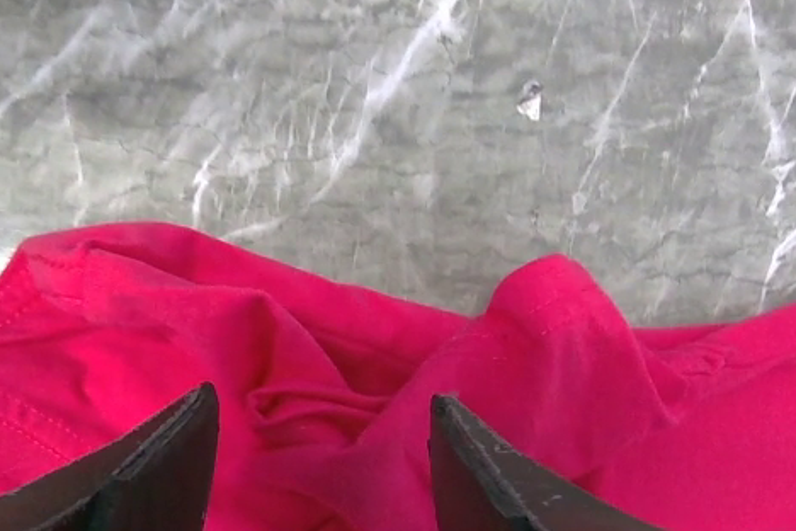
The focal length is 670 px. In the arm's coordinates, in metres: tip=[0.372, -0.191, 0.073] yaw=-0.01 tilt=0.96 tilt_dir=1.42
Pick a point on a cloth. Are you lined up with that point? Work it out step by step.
Cloth: pixel (733, 434)
Going straight down, the gripper lands at: (302, 399)
Error right in the picture ~ 0.147 m
Error up in the picture ~ -0.013 m
Picture right, in the arm's axes = (cos(yaw), sin(yaw)) = (cos(-0.01), sin(-0.01)) = (1.000, -0.010)
Picture up, in the arm's axes = (-sin(yaw), cos(yaw)) = (0.010, 1.000)
Move = error right * picture right + error up * picture up = 0.147 * (1.000, -0.010) + (-0.013) * (0.010, 1.000) = (0.147, -0.014) m
Goal = tip + move = (0.372, -0.191) + (0.147, -0.014) = (0.519, -0.205) m
Length of the move = sqrt(0.147**2 + (-0.014)**2) = 0.148 m
Lined up (within 0.02 m)? 0.148 >= 0.02, so no
